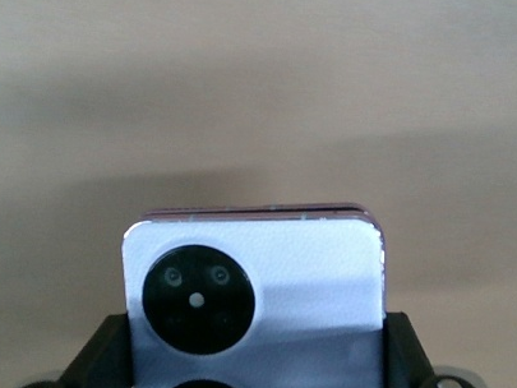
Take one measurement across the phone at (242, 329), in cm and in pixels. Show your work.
Real size ≈ 6.9 cm
Edges: (131, 330), (381, 328)
Size in pixels = √((381 - 131)² + (330 - 328)²) = 250 px
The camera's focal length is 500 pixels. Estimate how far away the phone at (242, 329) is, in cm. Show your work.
Depth = focal length × real size / size in pixels = 500 × 6.9 / 250 = 13.8 cm
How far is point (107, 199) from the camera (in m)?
0.25
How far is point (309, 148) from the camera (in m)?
0.25
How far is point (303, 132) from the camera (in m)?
0.25
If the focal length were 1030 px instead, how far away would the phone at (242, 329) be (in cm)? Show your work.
Depth = focal length × real size / size in pixels = 1030 × 6.9 / 250 = 28.4 cm
